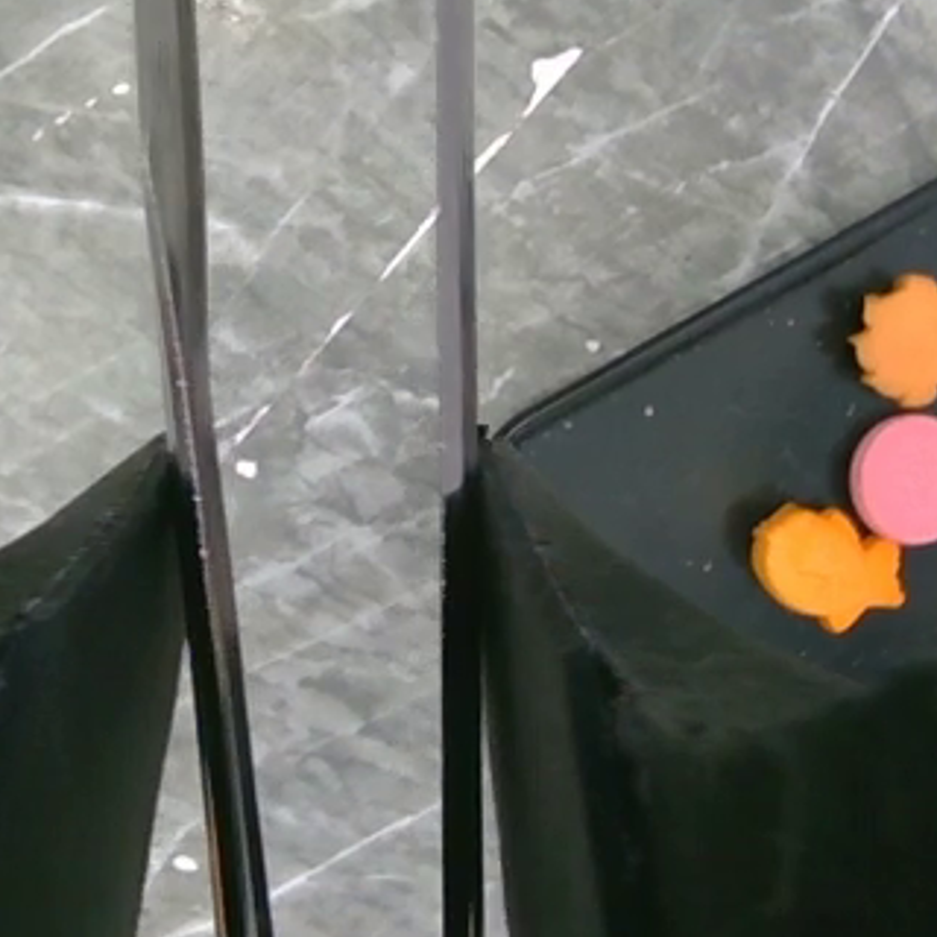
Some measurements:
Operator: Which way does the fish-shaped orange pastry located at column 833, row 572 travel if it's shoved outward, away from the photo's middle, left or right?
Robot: right
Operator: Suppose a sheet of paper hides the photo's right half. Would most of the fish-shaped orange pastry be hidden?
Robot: yes
